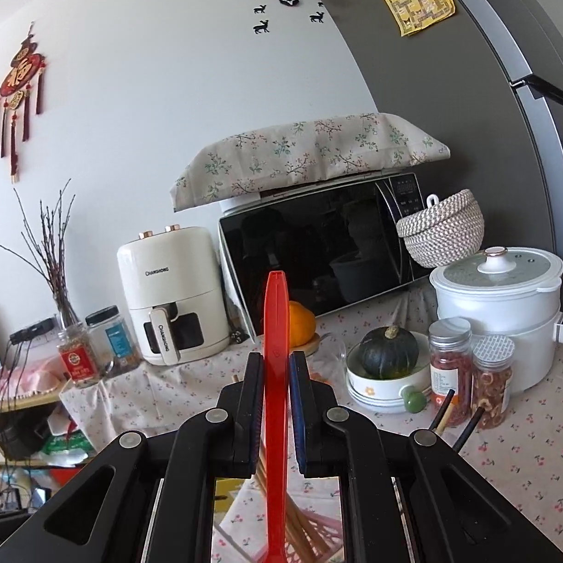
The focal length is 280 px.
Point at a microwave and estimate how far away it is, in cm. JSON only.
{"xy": [336, 244], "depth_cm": 55.9}
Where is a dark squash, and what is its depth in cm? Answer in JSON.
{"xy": [389, 350], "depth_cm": 39.6}
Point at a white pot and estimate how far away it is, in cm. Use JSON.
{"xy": [507, 291], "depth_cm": 26.2}
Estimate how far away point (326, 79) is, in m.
0.79
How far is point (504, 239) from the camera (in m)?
0.52
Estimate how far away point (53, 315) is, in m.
0.77
